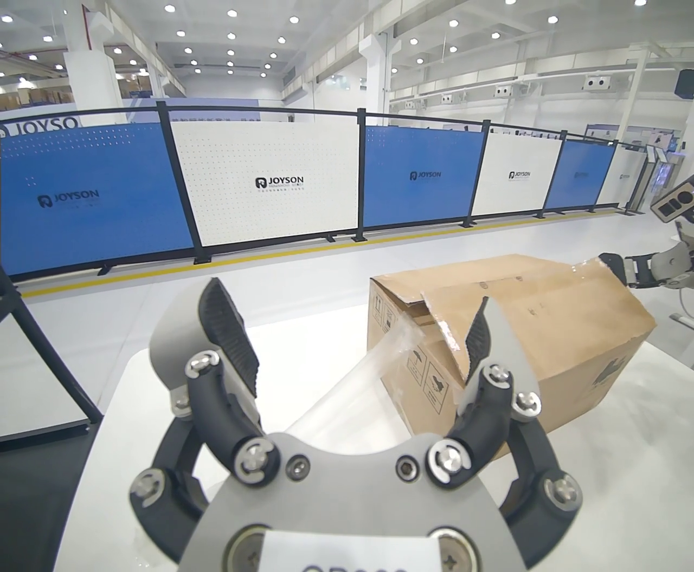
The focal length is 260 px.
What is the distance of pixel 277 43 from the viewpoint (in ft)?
18.425

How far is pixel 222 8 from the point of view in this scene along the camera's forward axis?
14.287 ft

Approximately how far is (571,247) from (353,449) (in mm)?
3477

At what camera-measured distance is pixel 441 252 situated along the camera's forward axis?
2.538 metres

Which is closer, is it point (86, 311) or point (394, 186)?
point (86, 311)

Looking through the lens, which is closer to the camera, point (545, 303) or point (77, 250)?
point (545, 303)

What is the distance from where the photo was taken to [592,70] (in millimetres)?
4982

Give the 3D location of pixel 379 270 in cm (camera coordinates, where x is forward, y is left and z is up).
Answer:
(219.4, -22.1, 14.0)

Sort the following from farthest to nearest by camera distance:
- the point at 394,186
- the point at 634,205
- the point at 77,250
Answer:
the point at 634,205, the point at 394,186, the point at 77,250

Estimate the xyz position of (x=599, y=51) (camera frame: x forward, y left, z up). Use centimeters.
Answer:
(478.3, -535.1, 512.9)

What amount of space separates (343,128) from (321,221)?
0.838 metres

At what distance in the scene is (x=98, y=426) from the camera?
0.541m

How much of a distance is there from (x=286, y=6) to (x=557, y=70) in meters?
5.972

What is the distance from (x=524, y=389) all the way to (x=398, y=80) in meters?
8.156

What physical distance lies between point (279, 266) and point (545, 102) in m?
7.559

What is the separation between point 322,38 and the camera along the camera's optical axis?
5.491 meters

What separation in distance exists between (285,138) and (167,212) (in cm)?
110.9

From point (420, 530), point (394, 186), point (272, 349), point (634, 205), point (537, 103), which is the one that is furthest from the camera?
point (537, 103)

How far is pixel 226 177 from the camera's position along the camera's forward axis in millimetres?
2038

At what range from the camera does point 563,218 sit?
3734 mm

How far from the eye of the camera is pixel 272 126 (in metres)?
1.997

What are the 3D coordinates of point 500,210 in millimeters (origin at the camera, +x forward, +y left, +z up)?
(3416, -1958, 1018)

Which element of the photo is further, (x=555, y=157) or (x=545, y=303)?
(x=555, y=157)
